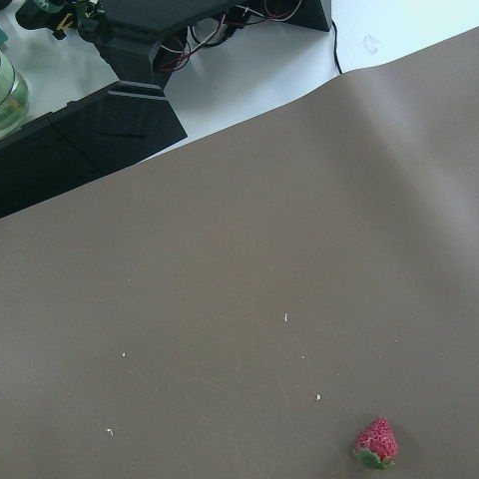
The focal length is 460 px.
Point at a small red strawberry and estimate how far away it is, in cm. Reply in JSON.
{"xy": [376, 446], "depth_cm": 34.2}
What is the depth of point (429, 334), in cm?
39.2
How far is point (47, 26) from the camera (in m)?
0.61
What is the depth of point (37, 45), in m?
0.65
